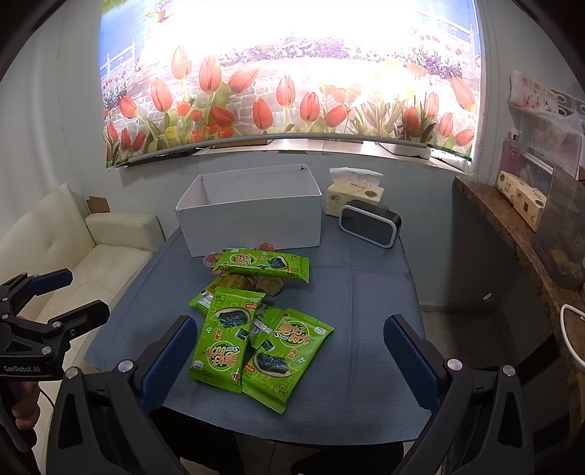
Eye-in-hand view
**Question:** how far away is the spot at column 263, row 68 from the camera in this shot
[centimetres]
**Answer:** 49 cm.

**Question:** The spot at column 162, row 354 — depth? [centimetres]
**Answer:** 7 cm.

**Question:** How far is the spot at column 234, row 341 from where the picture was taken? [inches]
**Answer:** 11 in.

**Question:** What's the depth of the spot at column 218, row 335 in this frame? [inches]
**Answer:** 11 in.

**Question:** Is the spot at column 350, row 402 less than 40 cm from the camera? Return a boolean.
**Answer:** True

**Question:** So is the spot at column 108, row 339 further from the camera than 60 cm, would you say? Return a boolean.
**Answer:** False

